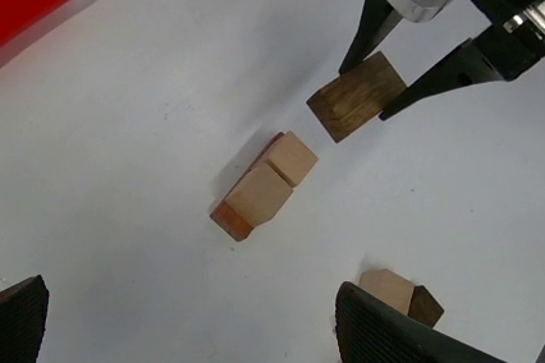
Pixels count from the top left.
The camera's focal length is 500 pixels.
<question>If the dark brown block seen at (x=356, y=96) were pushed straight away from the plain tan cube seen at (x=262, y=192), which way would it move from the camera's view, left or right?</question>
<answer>right</answer>
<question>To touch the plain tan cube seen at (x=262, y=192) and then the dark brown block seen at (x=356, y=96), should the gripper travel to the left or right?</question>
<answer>right</answer>
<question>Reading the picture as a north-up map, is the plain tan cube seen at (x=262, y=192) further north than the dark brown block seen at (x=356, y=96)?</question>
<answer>no</answer>
